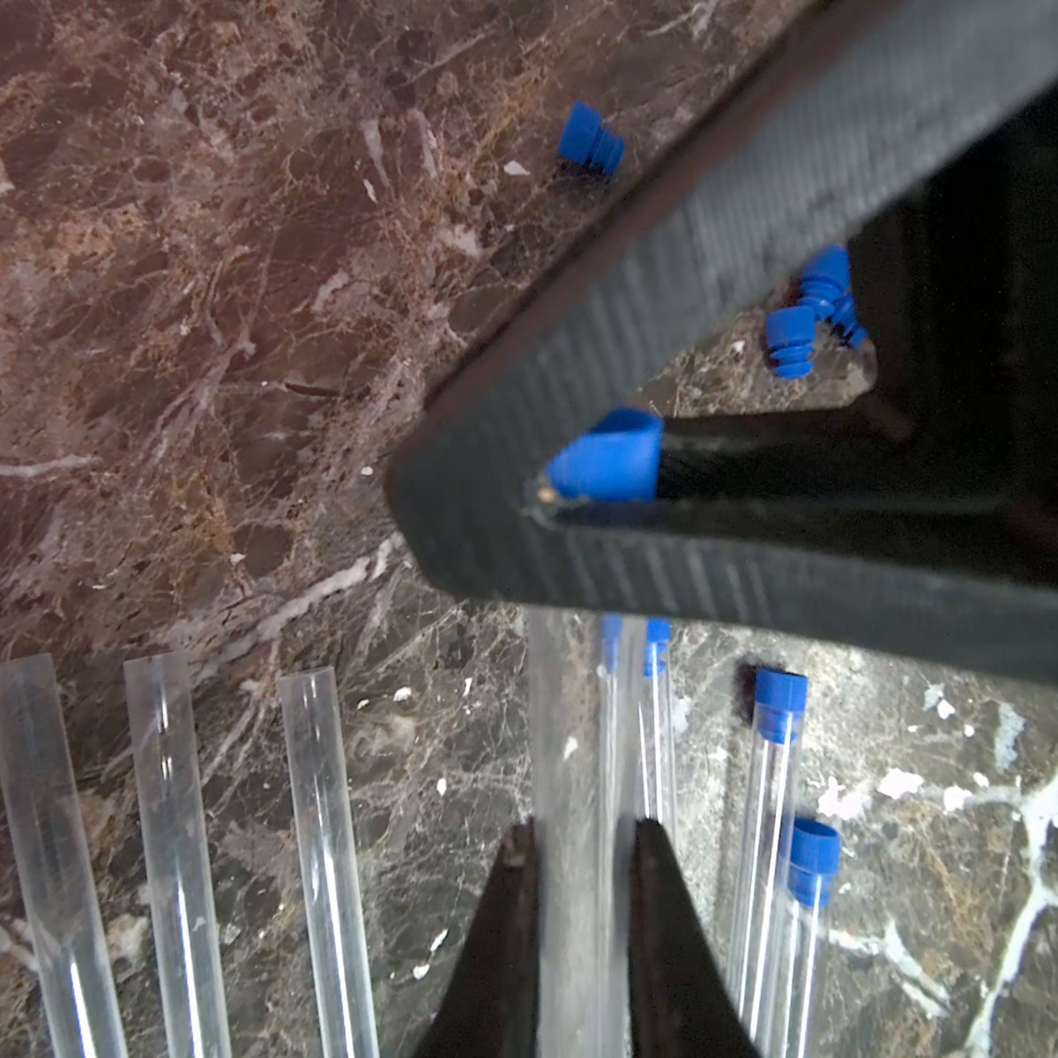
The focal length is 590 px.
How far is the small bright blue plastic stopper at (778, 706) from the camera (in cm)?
16.9
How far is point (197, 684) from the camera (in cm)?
17.9
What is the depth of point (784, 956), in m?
0.187
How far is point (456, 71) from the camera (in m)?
0.204
